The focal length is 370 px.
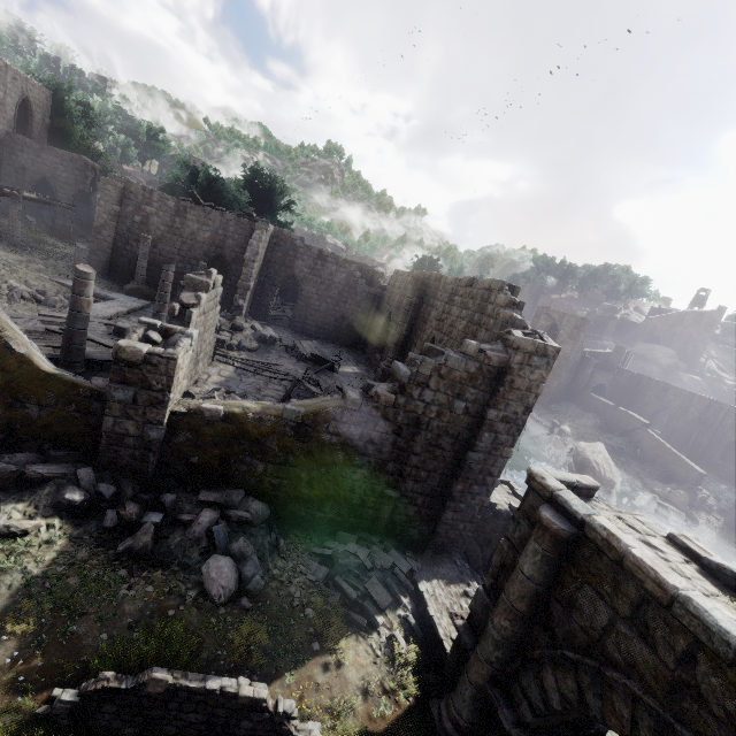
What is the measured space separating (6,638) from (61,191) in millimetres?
35212

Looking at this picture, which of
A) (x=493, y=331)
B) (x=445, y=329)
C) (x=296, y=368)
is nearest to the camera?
(x=493, y=331)

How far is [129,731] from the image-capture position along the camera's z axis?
5.34 meters

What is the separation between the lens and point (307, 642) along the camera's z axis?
7.96 metres

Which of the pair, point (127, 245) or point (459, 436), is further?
point (127, 245)

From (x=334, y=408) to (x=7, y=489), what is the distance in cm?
735

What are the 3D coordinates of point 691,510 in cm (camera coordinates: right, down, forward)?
(2579, 1131, 2931)

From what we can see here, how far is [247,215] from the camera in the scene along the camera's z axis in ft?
86.6

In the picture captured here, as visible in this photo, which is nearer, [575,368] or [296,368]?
[296,368]

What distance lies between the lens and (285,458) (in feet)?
34.0

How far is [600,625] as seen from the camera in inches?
213

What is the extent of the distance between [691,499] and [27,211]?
5863 cm

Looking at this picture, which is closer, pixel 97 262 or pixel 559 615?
pixel 559 615

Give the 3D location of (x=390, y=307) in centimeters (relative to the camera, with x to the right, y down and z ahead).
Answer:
(151, -405, 2470)

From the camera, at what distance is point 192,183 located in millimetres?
37844

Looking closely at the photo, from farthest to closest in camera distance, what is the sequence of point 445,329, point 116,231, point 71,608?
point 116,231, point 445,329, point 71,608

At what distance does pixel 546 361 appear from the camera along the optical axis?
1046 centimetres

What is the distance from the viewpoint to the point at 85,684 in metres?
5.26

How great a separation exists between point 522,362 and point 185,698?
997 centimetres

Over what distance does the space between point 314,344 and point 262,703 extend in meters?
18.6

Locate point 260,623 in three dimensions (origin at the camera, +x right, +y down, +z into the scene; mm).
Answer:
(-2290, 5448, 7836)

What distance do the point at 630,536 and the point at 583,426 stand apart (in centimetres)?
3883

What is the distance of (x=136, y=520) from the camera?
27.5ft
